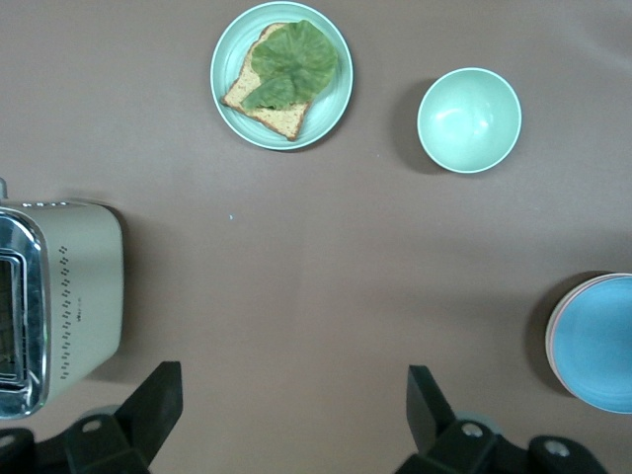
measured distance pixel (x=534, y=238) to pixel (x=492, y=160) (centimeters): 14
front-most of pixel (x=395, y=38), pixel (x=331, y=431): pixel (x=395, y=38)
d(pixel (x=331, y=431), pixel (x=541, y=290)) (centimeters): 40
